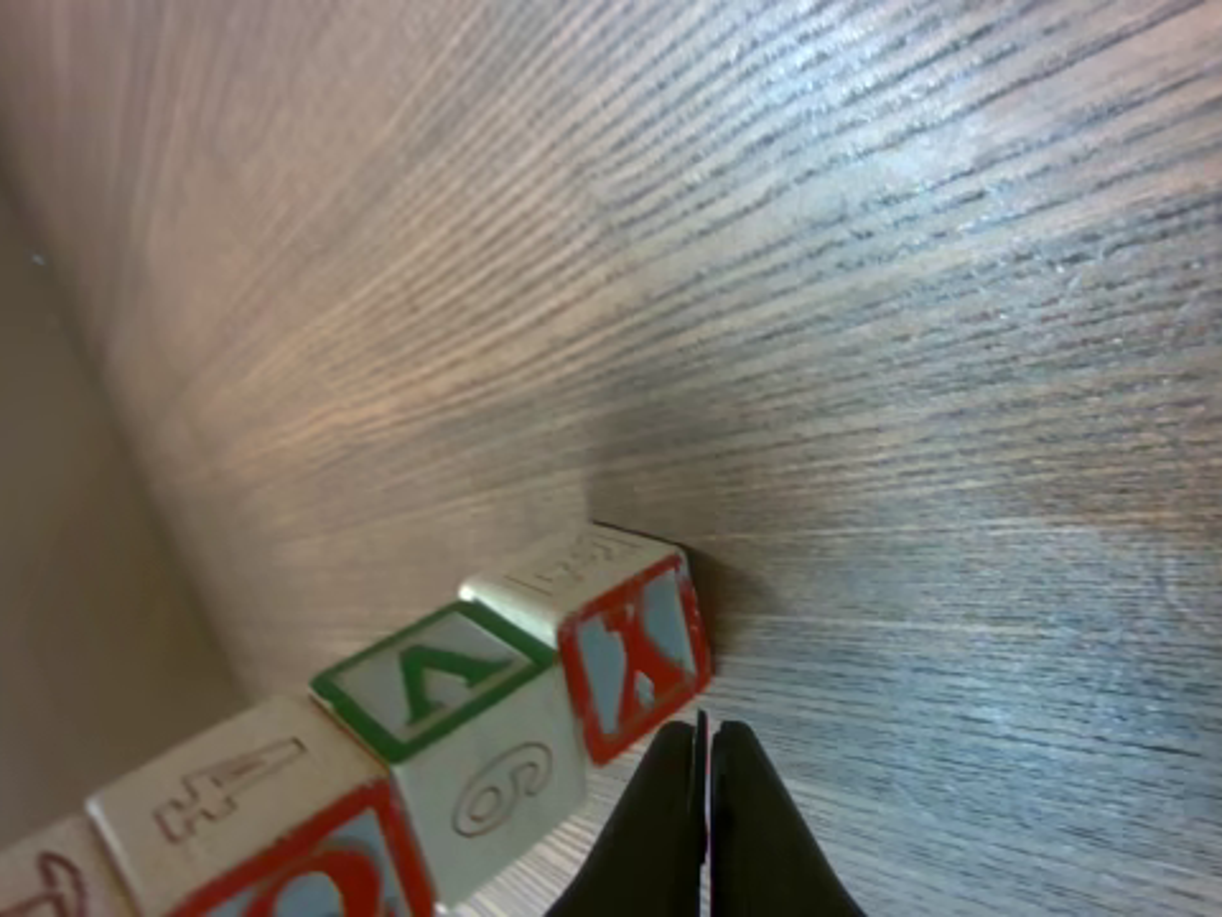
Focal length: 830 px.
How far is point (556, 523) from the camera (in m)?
0.181
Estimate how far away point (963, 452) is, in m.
0.101
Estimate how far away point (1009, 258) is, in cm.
8.8
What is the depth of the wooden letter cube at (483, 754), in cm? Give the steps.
Actual size ≈ 4.0 cm
Edge pixels: (407, 628), (536, 842)
Apparent size = √((536 - 407)² + (842 - 628)²) = 250 px
Depth = focal length × actual size / apparent size = 830 × 4.0 / 250 = 13.3 cm
